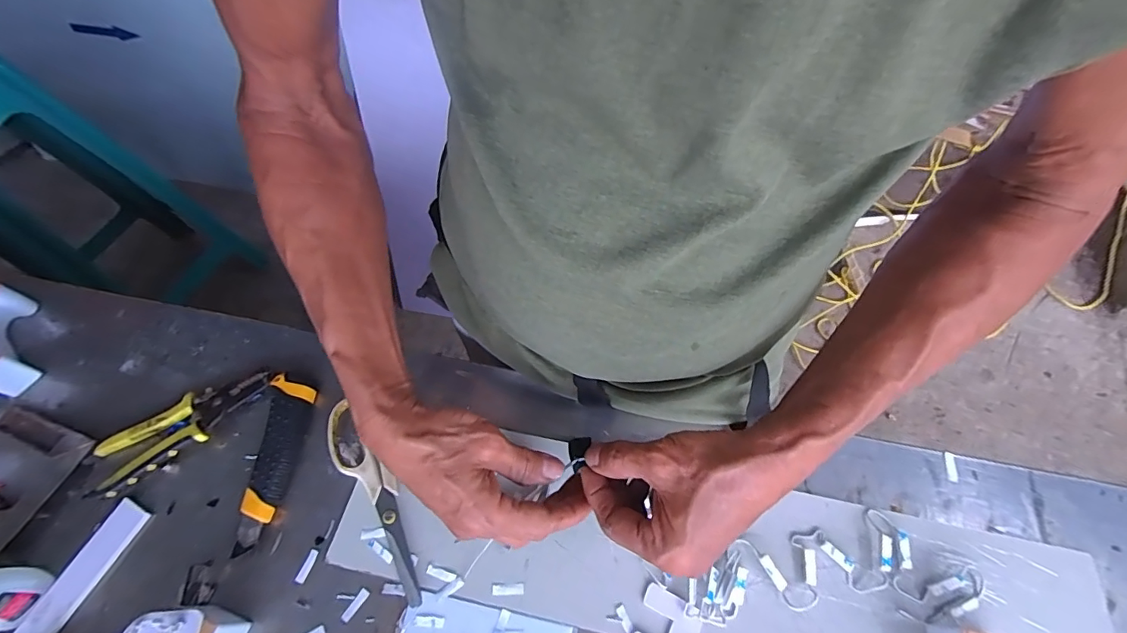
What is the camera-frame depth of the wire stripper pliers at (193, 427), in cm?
45.6
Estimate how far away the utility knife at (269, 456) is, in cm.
43.6
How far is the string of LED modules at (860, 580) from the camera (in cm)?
37.7
